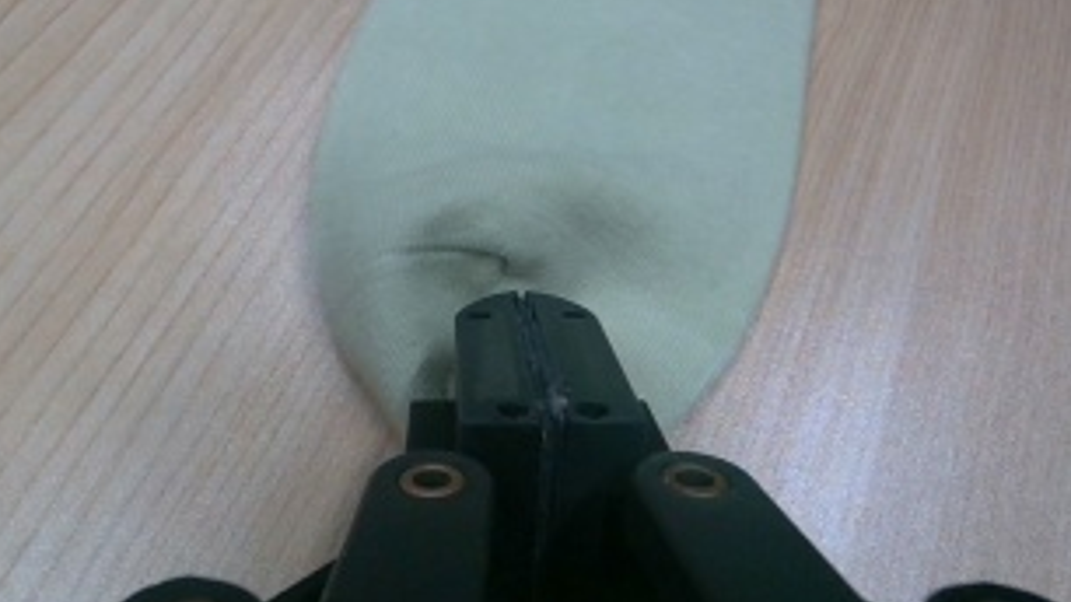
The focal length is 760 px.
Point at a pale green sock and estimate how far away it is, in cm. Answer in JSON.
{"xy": [558, 155], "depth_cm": 11.2}
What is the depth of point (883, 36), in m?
0.142
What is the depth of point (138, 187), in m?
0.131
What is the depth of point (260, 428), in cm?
11.1
